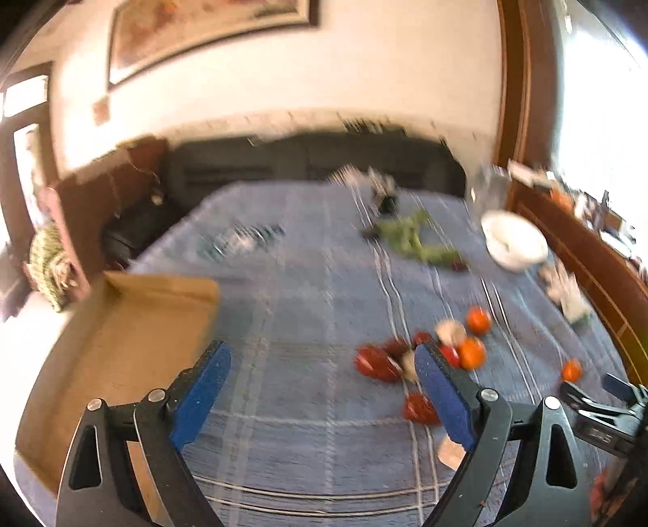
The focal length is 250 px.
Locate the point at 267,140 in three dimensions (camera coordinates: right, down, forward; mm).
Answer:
(-307, -734, 1225)

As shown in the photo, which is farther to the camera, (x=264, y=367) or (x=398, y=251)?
(x=398, y=251)

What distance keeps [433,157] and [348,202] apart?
0.92m

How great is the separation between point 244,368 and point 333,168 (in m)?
1.20

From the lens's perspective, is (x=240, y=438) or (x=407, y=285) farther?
(x=407, y=285)

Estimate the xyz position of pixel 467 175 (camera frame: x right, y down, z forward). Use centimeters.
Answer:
(95.5, -64.7, 136.2)

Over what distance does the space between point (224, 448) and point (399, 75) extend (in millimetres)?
1704

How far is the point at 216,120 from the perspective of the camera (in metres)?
1.35

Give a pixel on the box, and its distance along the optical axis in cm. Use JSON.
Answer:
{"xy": [134, 324], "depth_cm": 24.2}

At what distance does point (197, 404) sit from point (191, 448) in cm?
14.4

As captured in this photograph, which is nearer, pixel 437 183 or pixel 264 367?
pixel 264 367

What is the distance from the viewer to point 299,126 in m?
1.26

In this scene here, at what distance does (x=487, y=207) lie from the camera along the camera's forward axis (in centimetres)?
46.4

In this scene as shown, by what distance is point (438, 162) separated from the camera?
1.16 metres

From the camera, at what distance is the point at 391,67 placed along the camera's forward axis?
41.93 inches

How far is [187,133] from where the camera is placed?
1.40m

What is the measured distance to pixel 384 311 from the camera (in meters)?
0.29

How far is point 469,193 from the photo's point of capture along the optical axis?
1327 mm
